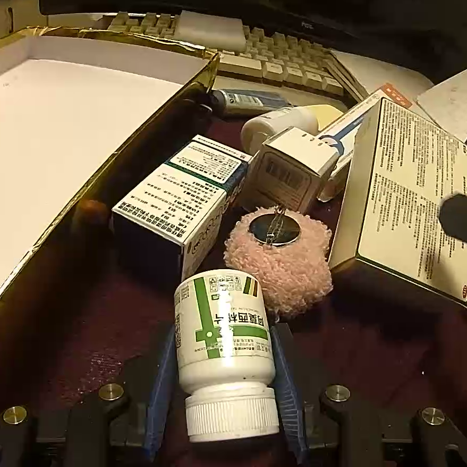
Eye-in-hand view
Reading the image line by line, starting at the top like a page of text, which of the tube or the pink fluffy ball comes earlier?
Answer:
the tube
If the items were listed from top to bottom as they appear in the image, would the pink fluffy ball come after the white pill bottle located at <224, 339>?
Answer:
no
